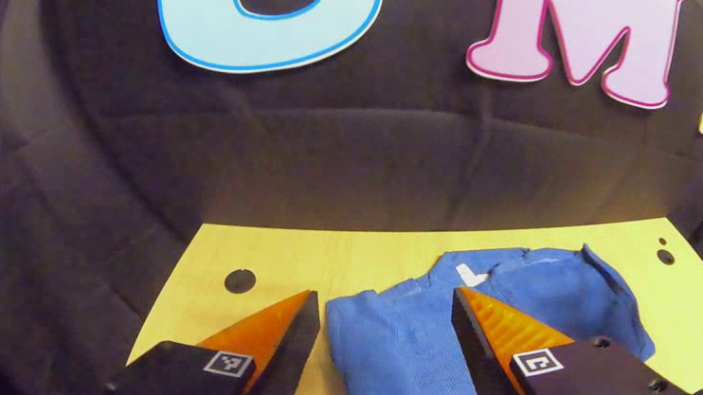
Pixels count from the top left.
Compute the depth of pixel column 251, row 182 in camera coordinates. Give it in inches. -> Somewhere near 19.3 inches.
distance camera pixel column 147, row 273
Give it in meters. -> It's about 0.652 meters away.
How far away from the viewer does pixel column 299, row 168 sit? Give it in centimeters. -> Roughly 46.1 centimeters from the viewpoint.
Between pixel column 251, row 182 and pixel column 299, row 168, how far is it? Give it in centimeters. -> 9.6 centimeters
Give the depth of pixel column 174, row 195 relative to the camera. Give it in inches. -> Pixel column 174, row 195 sits about 21.0 inches away.
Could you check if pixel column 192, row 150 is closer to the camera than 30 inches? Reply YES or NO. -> YES
